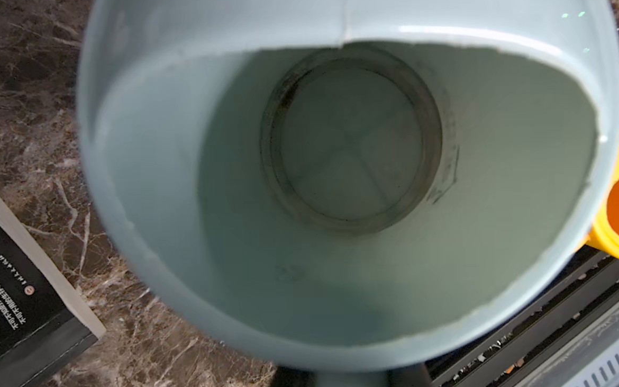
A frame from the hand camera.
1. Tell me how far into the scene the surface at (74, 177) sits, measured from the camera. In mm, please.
309
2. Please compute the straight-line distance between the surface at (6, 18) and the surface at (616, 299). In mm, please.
611
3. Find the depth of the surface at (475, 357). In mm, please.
356
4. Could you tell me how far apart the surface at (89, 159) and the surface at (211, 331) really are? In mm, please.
39
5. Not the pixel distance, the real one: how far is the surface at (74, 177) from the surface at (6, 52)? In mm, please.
101
